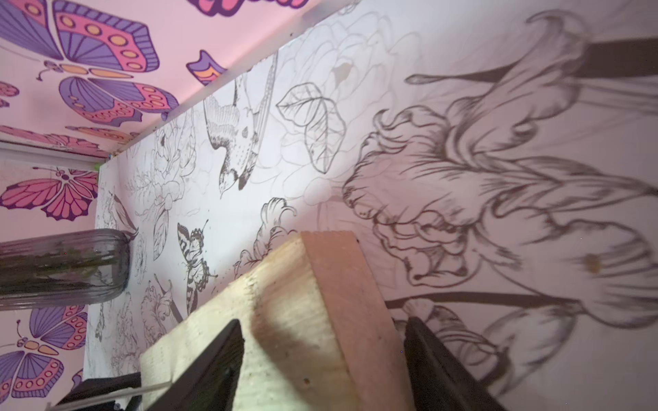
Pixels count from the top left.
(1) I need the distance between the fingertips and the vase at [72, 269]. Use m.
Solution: 0.395
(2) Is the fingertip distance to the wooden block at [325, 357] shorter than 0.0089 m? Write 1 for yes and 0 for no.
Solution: 0
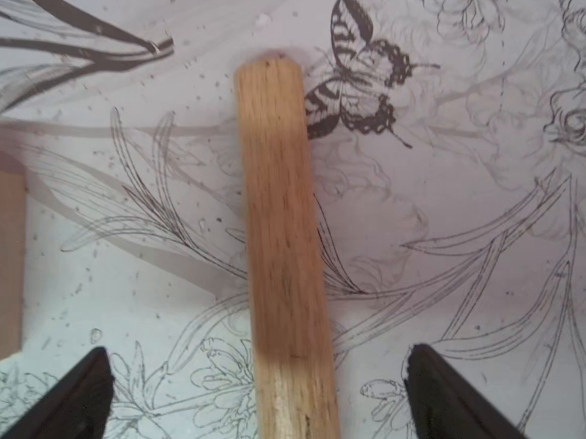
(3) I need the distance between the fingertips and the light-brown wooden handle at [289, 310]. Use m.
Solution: 0.049
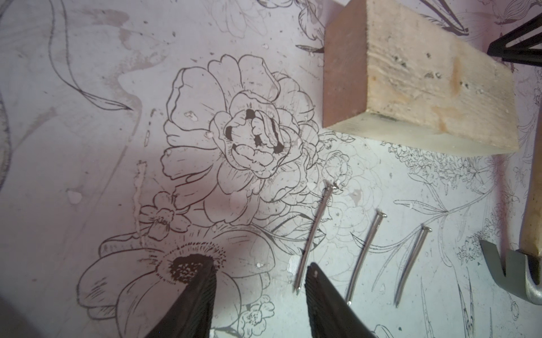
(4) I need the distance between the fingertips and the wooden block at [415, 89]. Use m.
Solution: 0.147
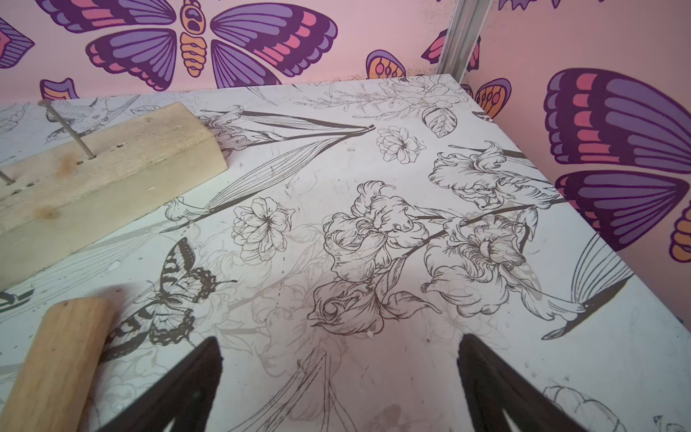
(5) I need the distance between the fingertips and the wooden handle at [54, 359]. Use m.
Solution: 0.168
